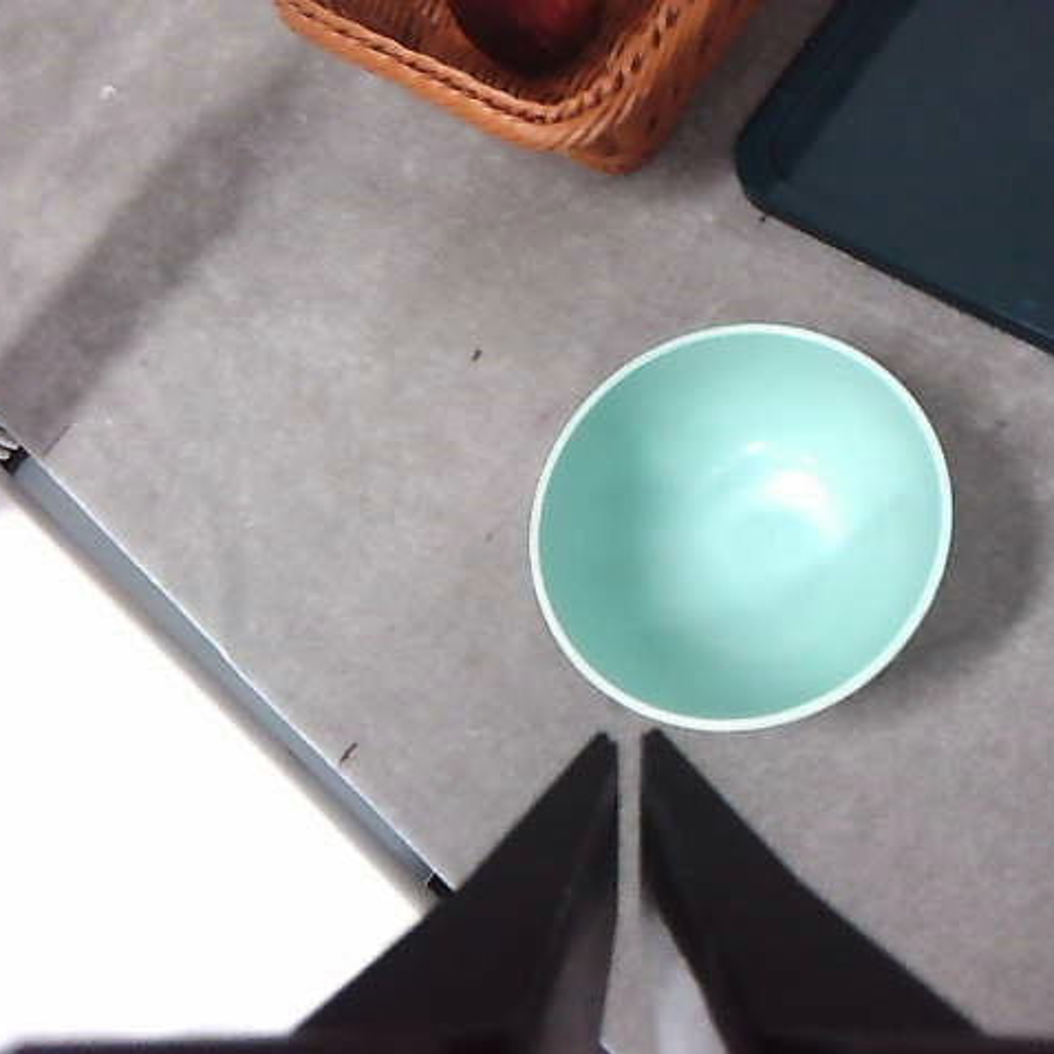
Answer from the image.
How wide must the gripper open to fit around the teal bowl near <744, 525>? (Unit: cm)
Just about 12.2 centimeters.
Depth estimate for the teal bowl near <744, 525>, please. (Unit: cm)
It's roughly 33.5 centimeters from the lens.
